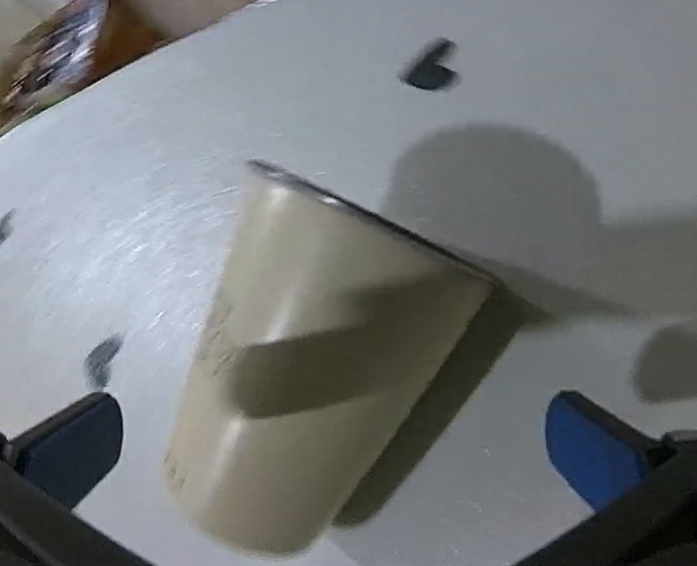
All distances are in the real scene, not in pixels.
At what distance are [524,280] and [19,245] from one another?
1.000ft

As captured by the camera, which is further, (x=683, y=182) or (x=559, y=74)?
(x=559, y=74)

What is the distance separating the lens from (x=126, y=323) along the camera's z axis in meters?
0.279

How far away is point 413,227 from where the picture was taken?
0.702 ft

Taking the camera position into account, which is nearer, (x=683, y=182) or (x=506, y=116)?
(x=683, y=182)

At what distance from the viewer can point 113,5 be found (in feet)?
4.571

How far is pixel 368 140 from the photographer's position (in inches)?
9.40

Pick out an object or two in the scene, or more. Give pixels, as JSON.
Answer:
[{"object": "beige paper cup", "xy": [326, 356]}]

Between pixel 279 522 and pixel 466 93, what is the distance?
153 mm

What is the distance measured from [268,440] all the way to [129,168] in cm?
21.6

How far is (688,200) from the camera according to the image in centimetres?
16.6

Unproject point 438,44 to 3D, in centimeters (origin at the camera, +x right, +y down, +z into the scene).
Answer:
(3.4, -9.0, 23.8)

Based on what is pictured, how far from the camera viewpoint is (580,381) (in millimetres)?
167

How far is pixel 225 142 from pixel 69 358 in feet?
0.414

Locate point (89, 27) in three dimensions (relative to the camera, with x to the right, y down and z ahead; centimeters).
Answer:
(-60.2, -58.5, 136.3)

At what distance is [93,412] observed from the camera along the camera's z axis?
115 mm

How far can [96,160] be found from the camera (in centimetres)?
34.8

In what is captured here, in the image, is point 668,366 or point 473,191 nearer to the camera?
point 668,366
